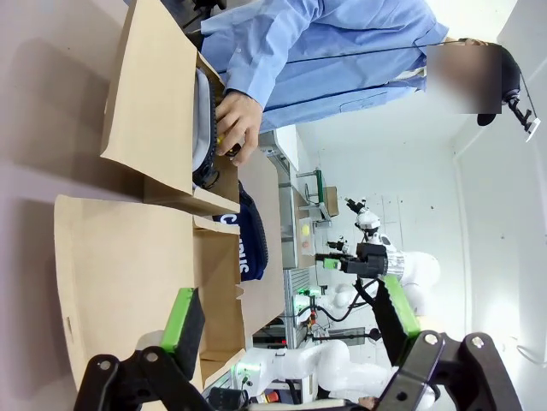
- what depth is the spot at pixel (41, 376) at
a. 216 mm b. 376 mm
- a
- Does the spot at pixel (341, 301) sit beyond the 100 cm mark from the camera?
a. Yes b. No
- a
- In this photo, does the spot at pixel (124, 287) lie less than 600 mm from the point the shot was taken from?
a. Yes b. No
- a
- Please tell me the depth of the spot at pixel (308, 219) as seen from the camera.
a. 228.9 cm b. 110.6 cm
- a
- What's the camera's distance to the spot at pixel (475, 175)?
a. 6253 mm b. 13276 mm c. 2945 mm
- c
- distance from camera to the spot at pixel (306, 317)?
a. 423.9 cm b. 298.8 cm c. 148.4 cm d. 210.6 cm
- d
